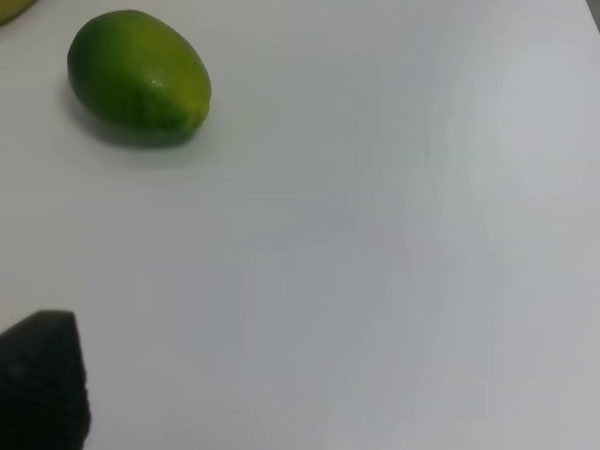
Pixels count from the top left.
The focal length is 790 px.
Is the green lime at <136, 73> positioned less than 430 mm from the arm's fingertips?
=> yes
